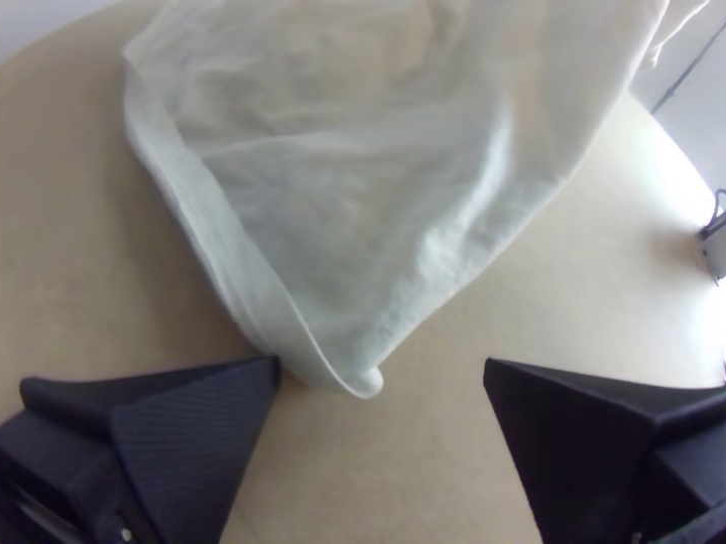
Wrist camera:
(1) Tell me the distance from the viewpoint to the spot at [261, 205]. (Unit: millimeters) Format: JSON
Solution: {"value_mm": 155}
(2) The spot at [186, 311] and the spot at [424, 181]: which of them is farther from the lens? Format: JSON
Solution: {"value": "spot at [424, 181]"}
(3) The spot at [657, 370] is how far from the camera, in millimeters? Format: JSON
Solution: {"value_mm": 174}
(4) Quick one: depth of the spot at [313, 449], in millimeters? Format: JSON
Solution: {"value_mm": 119}
